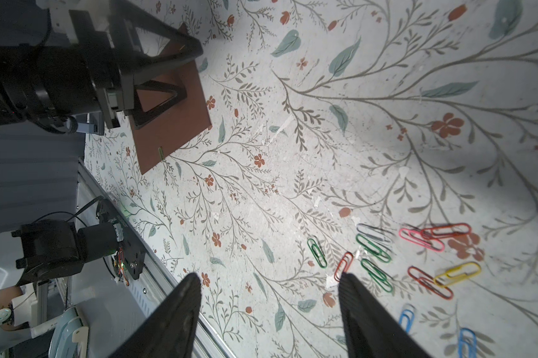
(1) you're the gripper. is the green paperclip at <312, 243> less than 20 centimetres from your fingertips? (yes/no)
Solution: Yes
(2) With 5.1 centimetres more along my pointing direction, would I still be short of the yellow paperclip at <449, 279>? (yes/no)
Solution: No
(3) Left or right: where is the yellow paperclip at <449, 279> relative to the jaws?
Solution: The answer is right.
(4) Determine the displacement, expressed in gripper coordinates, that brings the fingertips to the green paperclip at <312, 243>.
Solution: Using the gripper's own axes, the move from the fingertips to the green paperclip at <312, 243> is 3.7 centimetres to the right, 6.7 centimetres down and 8.9 centimetres forward.
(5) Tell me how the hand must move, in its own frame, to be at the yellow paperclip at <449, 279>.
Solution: It's 12.2 centimetres to the right, 4.4 centimetres down and 3.7 centimetres forward in the gripper's frame.
